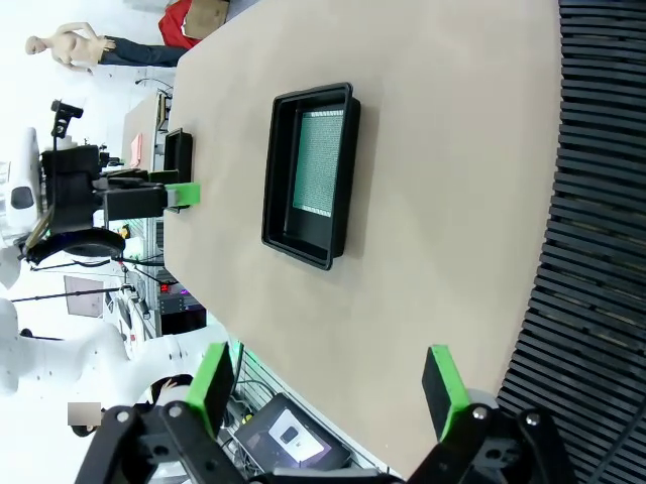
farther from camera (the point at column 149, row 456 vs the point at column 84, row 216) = the point at column 84, row 216
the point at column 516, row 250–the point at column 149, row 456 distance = 258 mm
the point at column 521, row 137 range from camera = 232 mm
